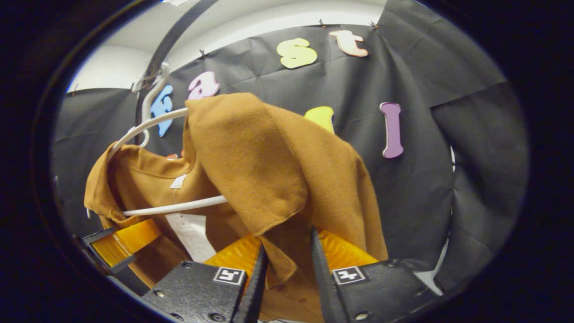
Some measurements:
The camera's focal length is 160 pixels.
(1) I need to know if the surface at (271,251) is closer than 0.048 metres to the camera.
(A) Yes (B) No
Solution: B
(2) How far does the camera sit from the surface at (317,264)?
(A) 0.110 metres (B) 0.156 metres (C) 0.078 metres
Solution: C
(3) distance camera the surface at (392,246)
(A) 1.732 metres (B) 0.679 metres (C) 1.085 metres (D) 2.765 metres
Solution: B
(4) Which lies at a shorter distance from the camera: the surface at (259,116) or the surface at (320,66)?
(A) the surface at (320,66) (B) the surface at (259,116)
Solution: B
